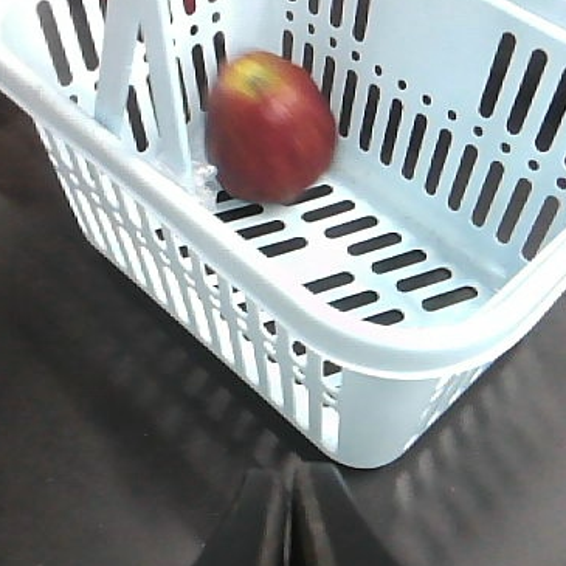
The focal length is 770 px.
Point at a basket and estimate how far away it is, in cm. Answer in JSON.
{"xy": [514, 121], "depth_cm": 36.9}
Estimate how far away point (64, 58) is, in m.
0.372
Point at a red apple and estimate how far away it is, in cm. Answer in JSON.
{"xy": [269, 120], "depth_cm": 39.6}
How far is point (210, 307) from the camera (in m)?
0.325
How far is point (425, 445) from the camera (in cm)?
36.6
